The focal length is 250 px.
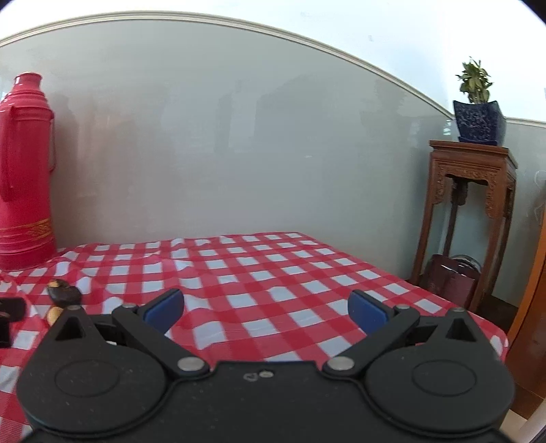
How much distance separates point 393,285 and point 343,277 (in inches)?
3.30

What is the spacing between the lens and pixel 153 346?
6.2 cm

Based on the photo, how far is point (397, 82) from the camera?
72.3cm

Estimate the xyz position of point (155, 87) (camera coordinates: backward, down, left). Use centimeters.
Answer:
(-45.3, -31.5, 24.3)

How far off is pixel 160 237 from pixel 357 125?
0.64 metres

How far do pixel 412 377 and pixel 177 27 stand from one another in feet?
2.25

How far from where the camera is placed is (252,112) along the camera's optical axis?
55.8cm

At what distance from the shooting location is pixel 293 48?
0.55 metres

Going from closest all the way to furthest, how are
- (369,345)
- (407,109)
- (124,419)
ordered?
1. (124,419)
2. (369,345)
3. (407,109)

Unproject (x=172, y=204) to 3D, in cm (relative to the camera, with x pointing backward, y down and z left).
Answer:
(-53.2, -5.8, 20.8)

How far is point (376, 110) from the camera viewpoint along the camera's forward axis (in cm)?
71.2

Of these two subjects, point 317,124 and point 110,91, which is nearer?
point 110,91

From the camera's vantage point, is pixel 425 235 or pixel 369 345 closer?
pixel 369 345

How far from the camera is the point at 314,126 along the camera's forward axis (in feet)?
2.08

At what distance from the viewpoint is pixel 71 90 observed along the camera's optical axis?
0.37 meters

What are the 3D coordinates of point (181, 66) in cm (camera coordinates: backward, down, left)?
(-46.1, -37.3, 19.3)

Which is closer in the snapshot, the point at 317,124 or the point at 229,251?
the point at 229,251

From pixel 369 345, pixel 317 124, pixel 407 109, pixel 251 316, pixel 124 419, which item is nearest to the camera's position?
pixel 124 419

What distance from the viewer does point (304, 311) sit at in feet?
0.95

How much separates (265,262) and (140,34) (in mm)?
586

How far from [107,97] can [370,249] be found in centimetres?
89.2

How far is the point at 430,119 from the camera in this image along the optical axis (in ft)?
2.79

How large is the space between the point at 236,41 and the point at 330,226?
0.57 metres
